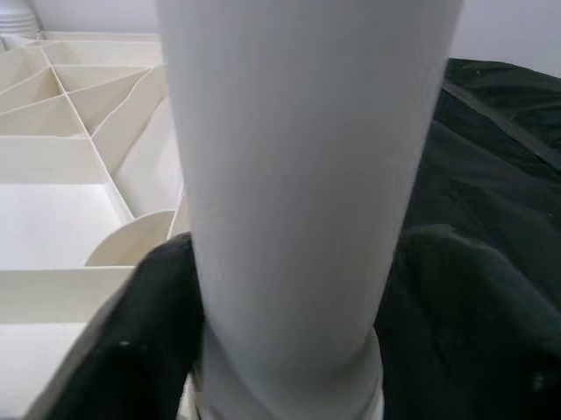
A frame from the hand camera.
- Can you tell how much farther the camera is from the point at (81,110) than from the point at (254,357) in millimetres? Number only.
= 263
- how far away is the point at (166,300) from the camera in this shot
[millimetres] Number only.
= 61
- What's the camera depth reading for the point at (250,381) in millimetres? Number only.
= 66
